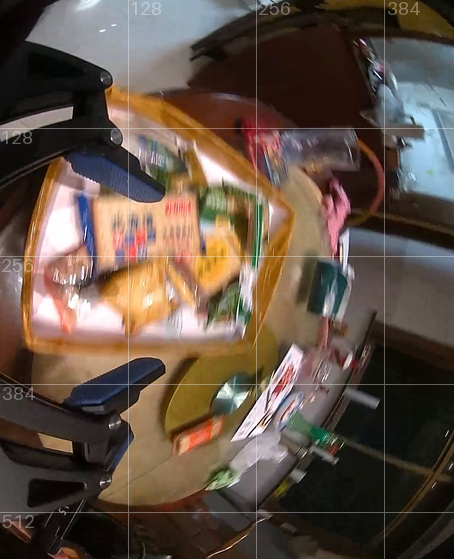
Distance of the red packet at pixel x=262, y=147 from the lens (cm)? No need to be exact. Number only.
31
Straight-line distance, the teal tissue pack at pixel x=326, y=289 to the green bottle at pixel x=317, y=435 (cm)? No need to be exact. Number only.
68
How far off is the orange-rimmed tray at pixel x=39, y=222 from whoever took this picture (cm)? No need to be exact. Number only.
12
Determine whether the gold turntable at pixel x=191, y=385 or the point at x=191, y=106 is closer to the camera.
point at x=191, y=106
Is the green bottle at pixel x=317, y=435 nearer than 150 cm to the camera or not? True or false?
true
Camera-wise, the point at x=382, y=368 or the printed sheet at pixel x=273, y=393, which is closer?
printed sheet at pixel x=273, y=393
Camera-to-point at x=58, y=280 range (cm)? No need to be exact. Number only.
15
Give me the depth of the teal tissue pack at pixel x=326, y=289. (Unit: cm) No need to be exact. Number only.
51
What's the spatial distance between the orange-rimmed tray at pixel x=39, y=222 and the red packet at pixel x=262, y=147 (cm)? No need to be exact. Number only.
31
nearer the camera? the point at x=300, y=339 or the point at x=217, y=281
point at x=217, y=281
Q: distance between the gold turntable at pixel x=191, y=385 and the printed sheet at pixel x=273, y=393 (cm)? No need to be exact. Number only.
33
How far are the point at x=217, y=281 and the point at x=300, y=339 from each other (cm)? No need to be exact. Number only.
51
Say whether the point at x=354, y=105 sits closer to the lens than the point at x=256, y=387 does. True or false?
false
